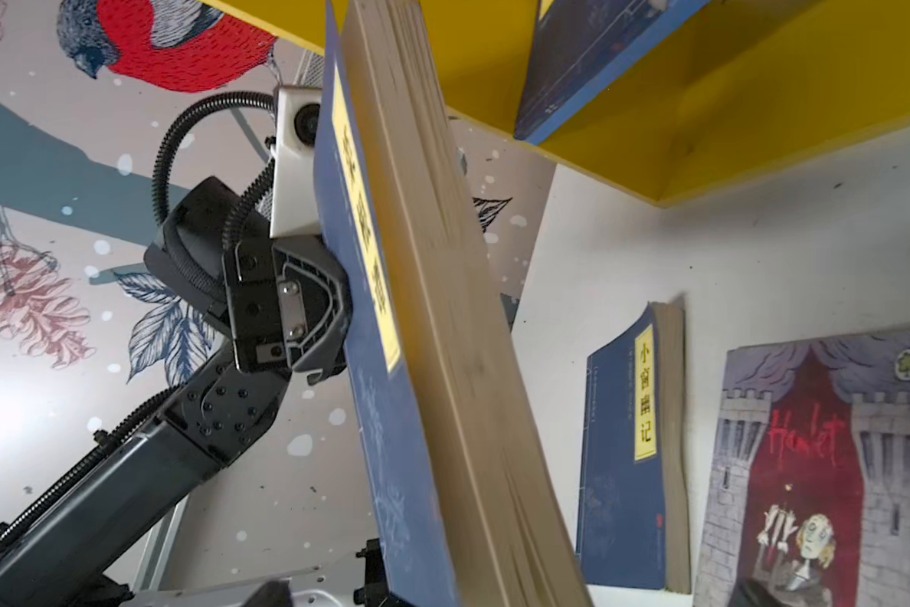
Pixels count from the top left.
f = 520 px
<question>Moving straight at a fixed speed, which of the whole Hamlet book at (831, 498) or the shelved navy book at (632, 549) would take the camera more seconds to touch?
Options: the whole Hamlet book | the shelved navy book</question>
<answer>the shelved navy book</answer>
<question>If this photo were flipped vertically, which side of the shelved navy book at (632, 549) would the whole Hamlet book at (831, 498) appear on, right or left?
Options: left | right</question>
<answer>right</answer>
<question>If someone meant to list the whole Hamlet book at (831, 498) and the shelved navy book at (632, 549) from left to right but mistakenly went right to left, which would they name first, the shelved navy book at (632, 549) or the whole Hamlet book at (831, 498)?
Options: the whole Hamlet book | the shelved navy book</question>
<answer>the whole Hamlet book</answer>
